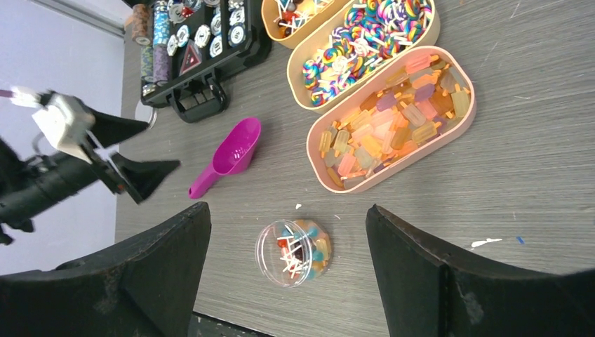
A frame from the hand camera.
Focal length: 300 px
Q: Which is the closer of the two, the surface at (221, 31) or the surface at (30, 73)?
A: surface at (221, 31)
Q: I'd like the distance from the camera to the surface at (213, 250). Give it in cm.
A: 54.5
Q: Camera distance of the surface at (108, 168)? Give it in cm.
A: 39.9
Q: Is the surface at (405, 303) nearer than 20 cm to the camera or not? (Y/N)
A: Y
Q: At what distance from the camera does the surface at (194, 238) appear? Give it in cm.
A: 12.3
